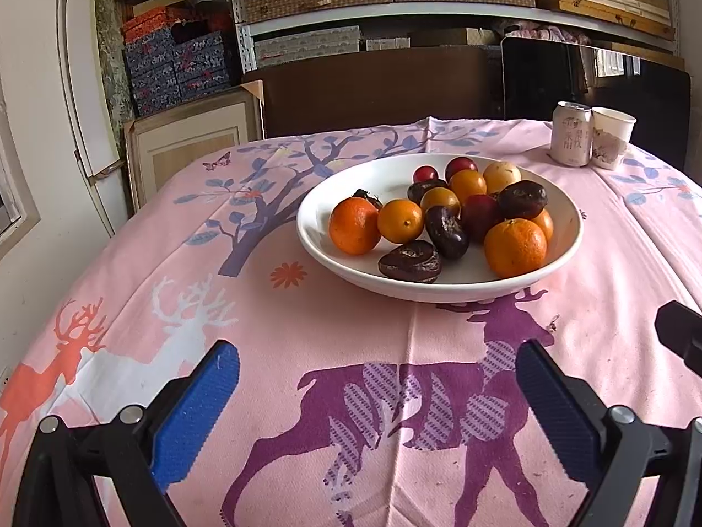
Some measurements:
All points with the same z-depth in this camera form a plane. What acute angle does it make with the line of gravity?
37 deg
